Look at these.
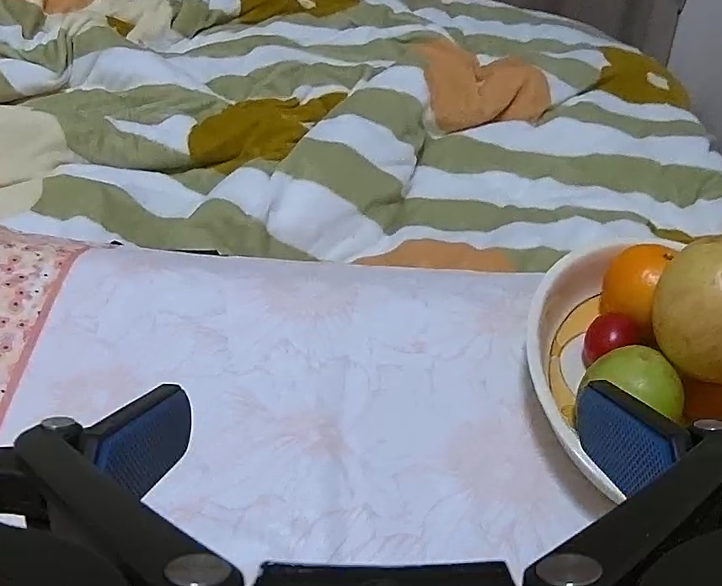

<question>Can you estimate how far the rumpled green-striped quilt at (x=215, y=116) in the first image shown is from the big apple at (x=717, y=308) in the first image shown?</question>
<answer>approximately 25.7 in</answer>
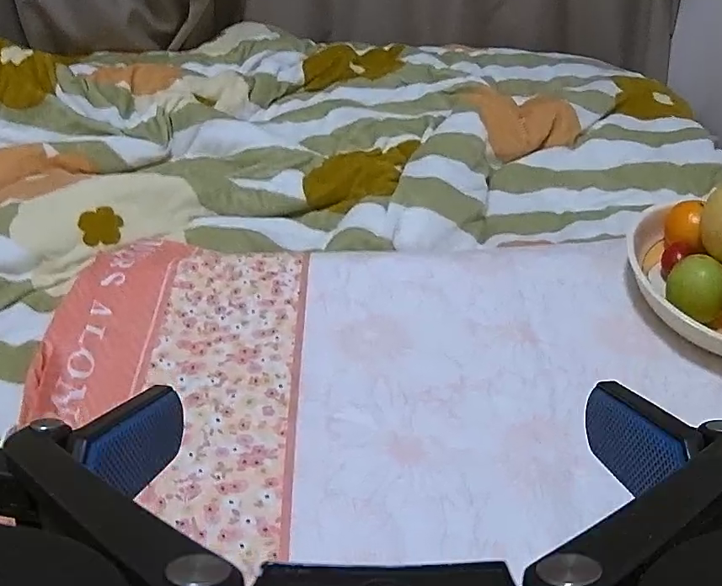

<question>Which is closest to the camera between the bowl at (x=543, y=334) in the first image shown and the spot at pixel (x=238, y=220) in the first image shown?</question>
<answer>the bowl at (x=543, y=334) in the first image shown</answer>
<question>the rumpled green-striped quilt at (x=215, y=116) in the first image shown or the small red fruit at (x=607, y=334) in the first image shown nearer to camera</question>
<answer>the small red fruit</answer>
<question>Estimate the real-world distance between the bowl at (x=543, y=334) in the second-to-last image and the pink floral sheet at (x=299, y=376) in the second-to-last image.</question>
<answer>approximately 4.9 in</answer>
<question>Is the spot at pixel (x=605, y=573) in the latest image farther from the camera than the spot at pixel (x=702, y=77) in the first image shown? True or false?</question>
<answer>false</answer>
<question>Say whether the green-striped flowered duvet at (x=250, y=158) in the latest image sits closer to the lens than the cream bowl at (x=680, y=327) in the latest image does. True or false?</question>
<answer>false</answer>
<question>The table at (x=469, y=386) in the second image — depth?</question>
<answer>approximately 16.2 in</answer>
